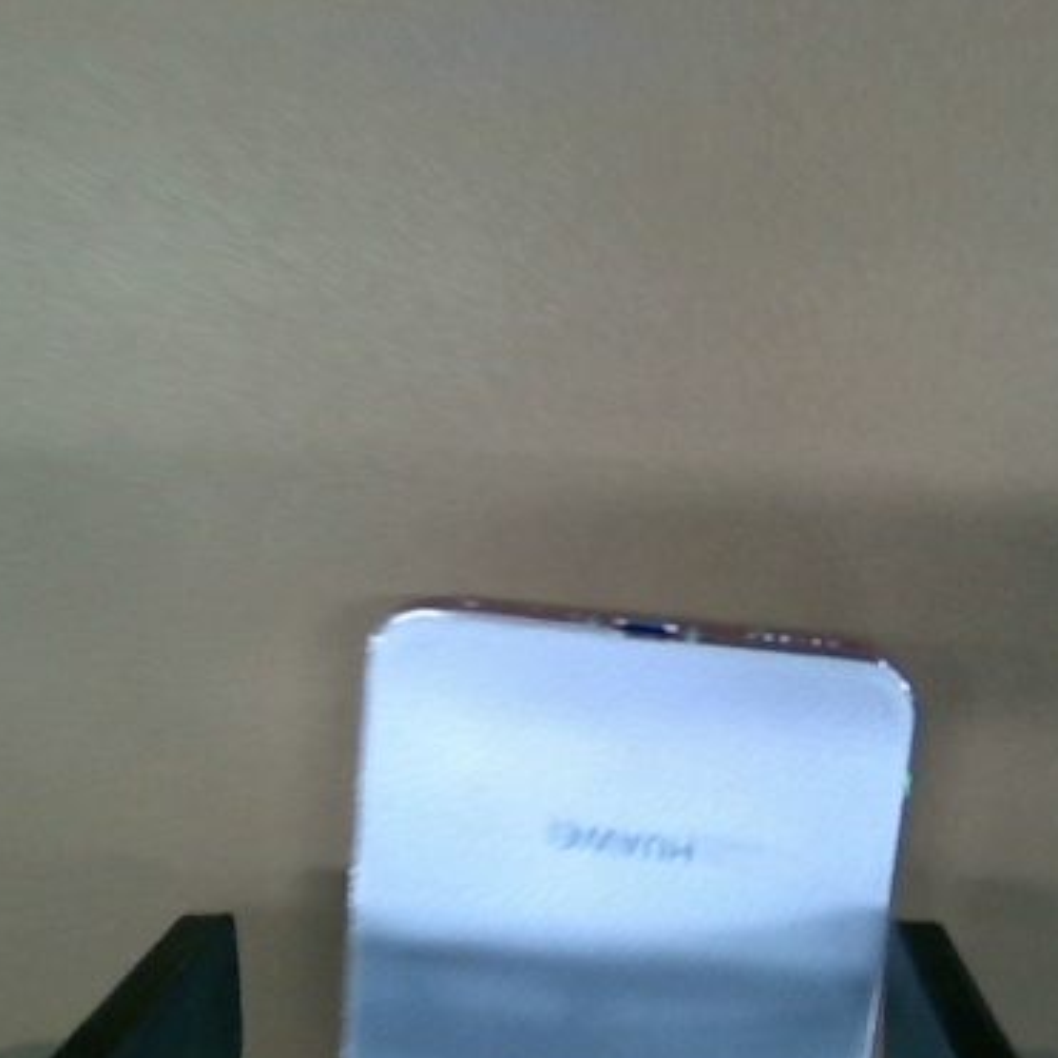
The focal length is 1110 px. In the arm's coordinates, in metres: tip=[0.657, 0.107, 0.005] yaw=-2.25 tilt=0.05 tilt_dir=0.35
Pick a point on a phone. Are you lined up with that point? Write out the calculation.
Phone: pixel (625, 899)
Where the gripper would land: (573, 947)
Offset right in the image: about 0.008 m
Offset up in the image: about 0.011 m
Image right, in the arm's axes = (cos(yaw), sin(yaw)) = (cos(-2.25), sin(-2.25)) = (-0.628, -0.778)
Image up, in the arm's axes = (-sin(yaw), cos(yaw)) = (0.778, -0.628)
Move = offset right * image right + offset up * image up = 0.008 * (-0.628, -0.778) + 0.011 * (0.778, -0.628) = (0.004, -0.013) m
New position = tip + move = (0.657, 0.107) + (0.004, -0.013) = (0.661, 0.094) m
Length of the move = sqrt(0.004^2 + (-0.013)^2) = 0.014 m
Lined up (within 0.02 m)? 0.014 < 0.02, so yes
